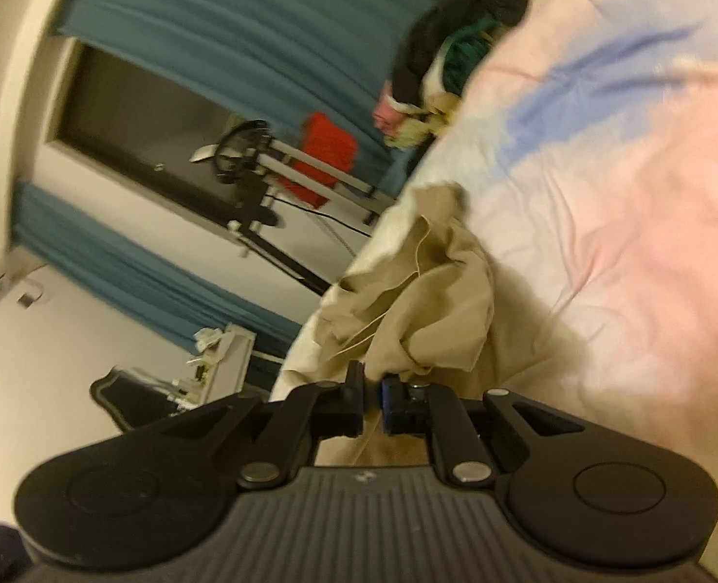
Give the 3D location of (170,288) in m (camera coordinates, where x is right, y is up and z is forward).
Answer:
(-1.132, 0.012, 1.966)

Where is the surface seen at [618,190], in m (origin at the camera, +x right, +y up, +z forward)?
(0.186, 0.072, 0.203)

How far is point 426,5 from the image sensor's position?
1156mm

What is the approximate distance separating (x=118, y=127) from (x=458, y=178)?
207.5 centimetres

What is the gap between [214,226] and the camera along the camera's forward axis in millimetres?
1938

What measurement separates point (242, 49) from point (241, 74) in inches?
4.89

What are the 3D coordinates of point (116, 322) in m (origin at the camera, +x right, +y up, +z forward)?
(-1.520, -0.199, 1.896)

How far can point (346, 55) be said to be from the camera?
1.306 metres

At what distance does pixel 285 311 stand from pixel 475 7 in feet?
6.116

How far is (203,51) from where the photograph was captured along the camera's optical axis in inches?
48.95

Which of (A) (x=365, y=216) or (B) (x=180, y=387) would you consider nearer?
(A) (x=365, y=216)

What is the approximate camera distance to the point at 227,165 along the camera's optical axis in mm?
1028

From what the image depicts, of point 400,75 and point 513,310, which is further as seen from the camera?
point 400,75

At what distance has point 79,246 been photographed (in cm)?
173.4

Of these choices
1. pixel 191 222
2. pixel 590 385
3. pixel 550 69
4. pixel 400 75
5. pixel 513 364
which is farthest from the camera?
pixel 191 222

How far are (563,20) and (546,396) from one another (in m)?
0.451

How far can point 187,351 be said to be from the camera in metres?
2.065

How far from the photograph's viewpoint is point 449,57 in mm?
907

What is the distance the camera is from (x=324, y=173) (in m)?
1.246

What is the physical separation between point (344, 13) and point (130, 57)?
1022 mm

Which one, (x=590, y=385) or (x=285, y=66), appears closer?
(x=590, y=385)

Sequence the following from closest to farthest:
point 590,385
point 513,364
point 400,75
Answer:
1. point 590,385
2. point 513,364
3. point 400,75

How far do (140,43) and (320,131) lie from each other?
3.558 ft
